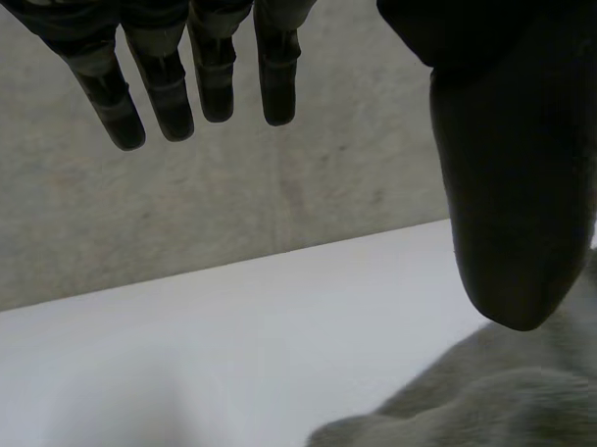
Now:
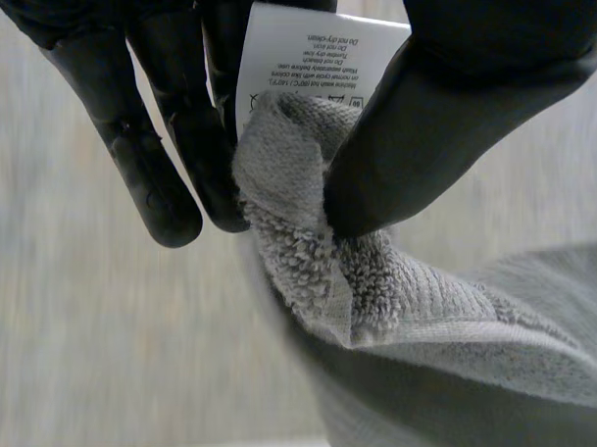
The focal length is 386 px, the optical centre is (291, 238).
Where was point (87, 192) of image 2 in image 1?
out of view
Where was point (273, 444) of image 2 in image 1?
[205, 263]
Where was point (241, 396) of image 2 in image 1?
[167, 224]
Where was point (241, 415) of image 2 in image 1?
[170, 241]
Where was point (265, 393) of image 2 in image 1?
[189, 219]
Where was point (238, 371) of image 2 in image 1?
[160, 200]
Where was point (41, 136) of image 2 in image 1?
out of view
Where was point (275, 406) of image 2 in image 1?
[202, 229]
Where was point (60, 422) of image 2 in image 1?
out of view
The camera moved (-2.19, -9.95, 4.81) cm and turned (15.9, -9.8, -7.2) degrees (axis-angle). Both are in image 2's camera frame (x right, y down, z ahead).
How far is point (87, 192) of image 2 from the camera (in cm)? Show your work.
Same point in image 1: out of view, so can't triangulate
Depth ≈ 50.0 cm
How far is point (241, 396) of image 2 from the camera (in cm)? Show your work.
Same point in image 1: (167, 224)
Lens distortion: small
With the camera's turn undone = (167, 224) rotated by (-15.9, 9.8, 7.2) degrees = (231, 320)
Parallax in y = 320 − 396 = -76 px
Pixels from centre = 320 − 238 = 82 px
Depth = (focal length × move down − pixels from centre × move ahead) ÷ parallax = (386 × (-9.95) − 82 × 4.81) ÷ (-76) = (-3840.7 − 394.42) ÷ (-76) = -4235.12 ÷ (-76) = 55.7 cm
